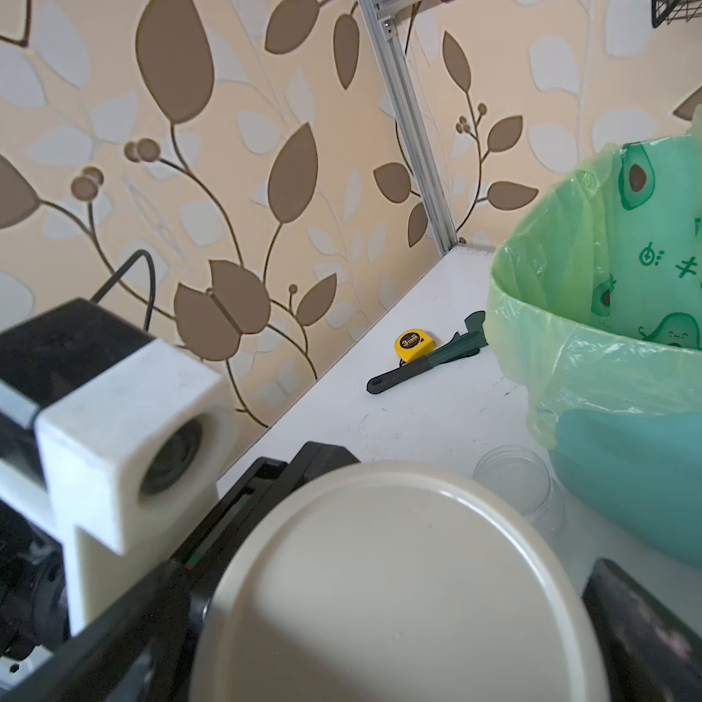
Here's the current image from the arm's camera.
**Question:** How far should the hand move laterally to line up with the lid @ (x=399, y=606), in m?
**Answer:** 0.004m to the right.

